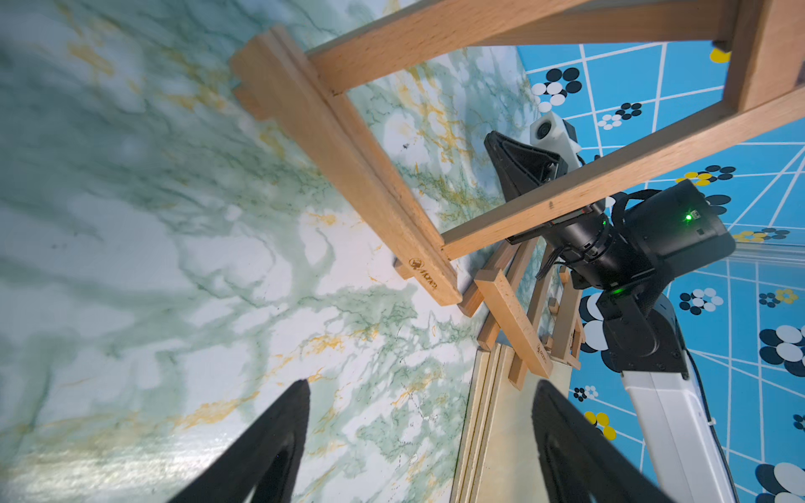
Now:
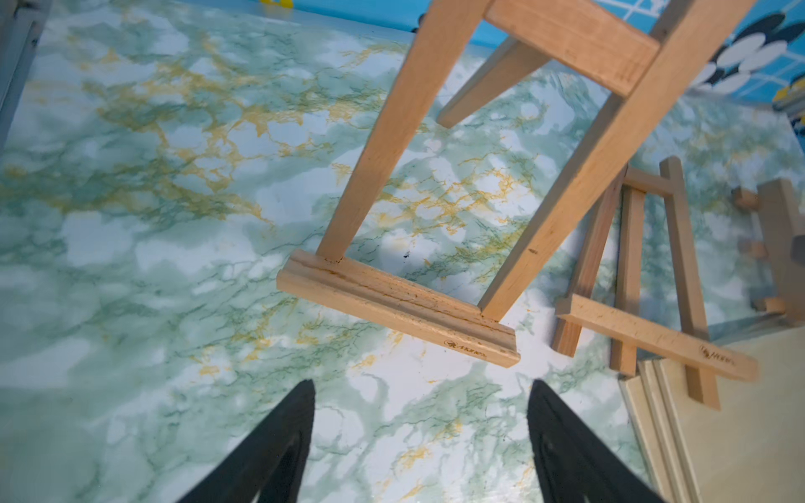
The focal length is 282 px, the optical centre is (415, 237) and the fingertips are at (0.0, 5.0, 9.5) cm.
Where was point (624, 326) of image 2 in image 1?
[514, 309]
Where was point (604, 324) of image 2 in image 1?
[507, 301]
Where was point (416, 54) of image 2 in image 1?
out of view
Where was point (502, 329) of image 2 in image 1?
[450, 268]
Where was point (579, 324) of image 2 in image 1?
[484, 295]
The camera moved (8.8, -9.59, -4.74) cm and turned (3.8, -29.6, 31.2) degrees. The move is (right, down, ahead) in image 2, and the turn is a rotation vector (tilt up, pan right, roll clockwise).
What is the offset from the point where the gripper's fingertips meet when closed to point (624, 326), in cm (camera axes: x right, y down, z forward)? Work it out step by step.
In image 1: (514, 309)
Lens distortion: small
Without the rotation = (514, 309) rotated by (-3.8, 29.6, -31.2) degrees = (783, 222)
Shift in x = 783 - 624 = 159 px
Pixels from centre = 783 - 415 = 368 px
Depth = (focal length * move right - pixels from centre * move ahead) / shift = (282 * 8.8 - 368 * (-4.74)) / 159 = (2481.6 - (-1744.32)) / 159 = 4225.92 / 159 = 26.6 cm
Right of the camera: about 19.7 cm
Down from the camera: about 8.0 cm
Offset = (right, down, depth) - fingertips = (19.7, 8.0, 26.6) - (0.0, 5.0, 9.5) = (19.7, 3.0, 17.1) cm
Would closing now pinch that exact spot? no
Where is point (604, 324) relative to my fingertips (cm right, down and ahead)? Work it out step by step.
In image 1: (507, 301)
Lens distortion: small
Without the rotation = (507, 301) rotated by (-3.8, 29.6, -31.2) degrees = (761, 218)
Shift in x = 761 - 604 = 157 px
Pixels from centre = 761 - 415 = 346 px
Depth = (focal length * move right - pixels from centre * move ahead) / shift = (282 * 8.8 - 346 * (-4.74)) / 157 = (2481.6 - (-1640.04)) / 157 = 4121.64 / 157 = 26.3 cm
Right of the camera: about 17.6 cm
Down from the camera: about 7.6 cm
Offset = (right, down, depth) - fingertips = (17.6, 7.6, 26.3) - (0.0, 5.0, 9.5) = (17.6, 2.6, 16.8) cm
Would closing now pinch that exact spot? no
